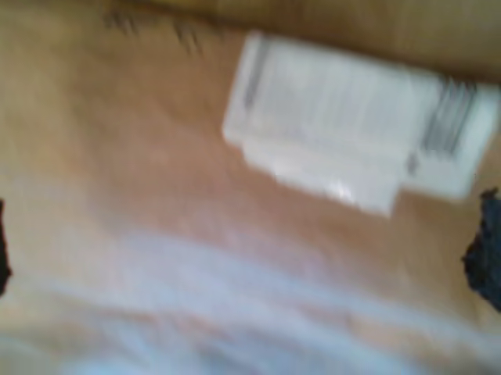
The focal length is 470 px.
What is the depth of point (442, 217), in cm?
14.8
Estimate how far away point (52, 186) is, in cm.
18.6
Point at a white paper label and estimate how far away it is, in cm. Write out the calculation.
Location: (352, 124)
Edge pixels: (229, 102), (481, 159)
Size in pixels = √((481 − 229)² + (159 − 102)²) = 258 px
Physical size ≈ 7.7 cm
Depth = focal length × physical size ÷ size in pixels = 470 × 7.7 ÷ 258 = 14.0 cm
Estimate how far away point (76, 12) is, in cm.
15.8
